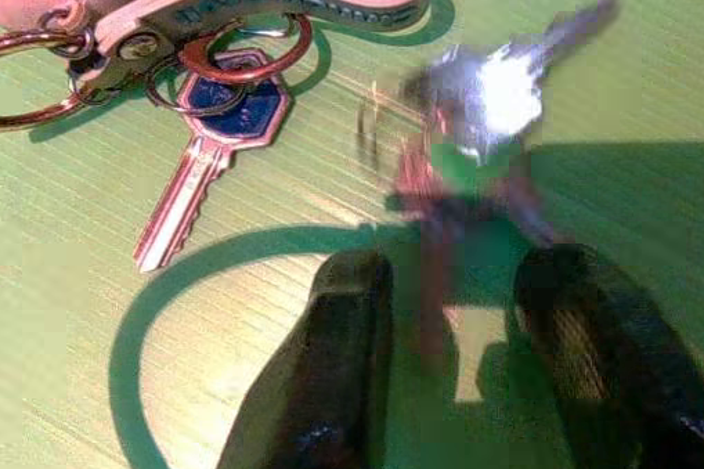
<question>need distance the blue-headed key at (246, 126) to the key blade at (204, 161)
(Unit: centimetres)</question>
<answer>approx. 1.1 cm</answer>
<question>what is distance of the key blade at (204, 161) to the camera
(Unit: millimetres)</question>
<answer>approx. 112 mm</answer>
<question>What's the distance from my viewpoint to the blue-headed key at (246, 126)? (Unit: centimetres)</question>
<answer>approx. 11.2 cm</answer>
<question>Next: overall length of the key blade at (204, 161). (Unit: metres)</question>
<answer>approx. 0.029 m</answer>
